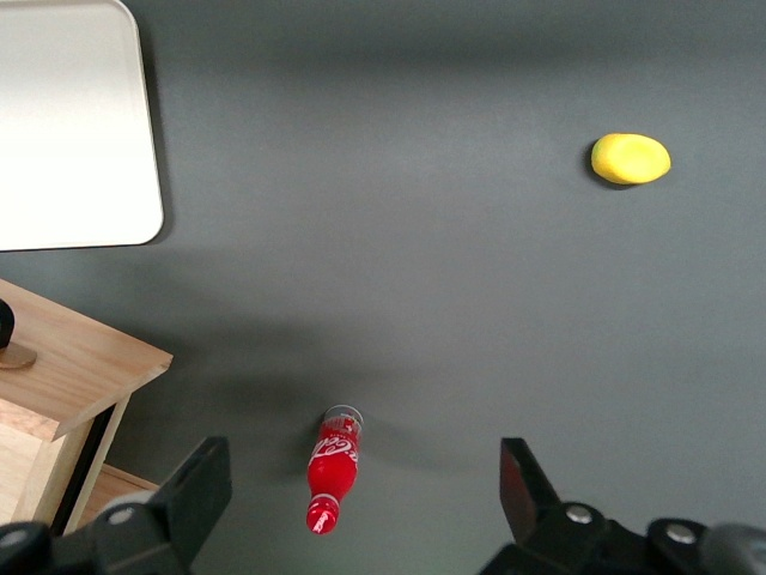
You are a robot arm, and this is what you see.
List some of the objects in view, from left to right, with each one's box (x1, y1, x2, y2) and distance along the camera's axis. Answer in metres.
1. white tray: [0, 0, 163, 250]; 0.537 m
2. wooden drawer box: [0, 280, 172, 532]; 0.283 m
3. red coca-cola bottle: [306, 405, 363, 534]; 0.470 m
4. yellow lemon: [591, 133, 671, 184]; 0.501 m

